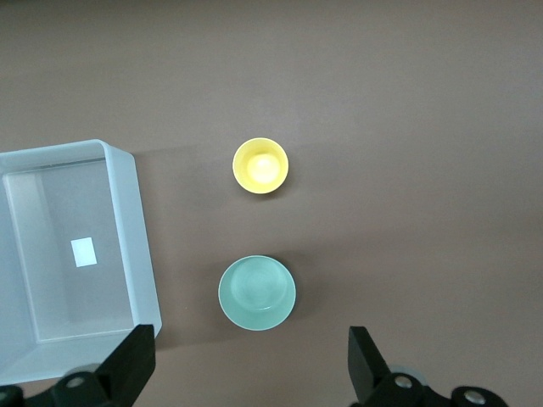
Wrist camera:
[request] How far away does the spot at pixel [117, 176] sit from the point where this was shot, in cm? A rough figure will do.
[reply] Roughly 44 cm
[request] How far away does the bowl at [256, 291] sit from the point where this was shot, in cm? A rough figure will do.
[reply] Roughly 54 cm
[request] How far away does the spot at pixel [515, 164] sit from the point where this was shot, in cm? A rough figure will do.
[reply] Roughly 52 cm
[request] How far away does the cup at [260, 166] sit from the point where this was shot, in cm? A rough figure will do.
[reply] Roughly 52 cm
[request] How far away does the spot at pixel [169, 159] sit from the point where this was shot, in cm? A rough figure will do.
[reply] Roughly 53 cm
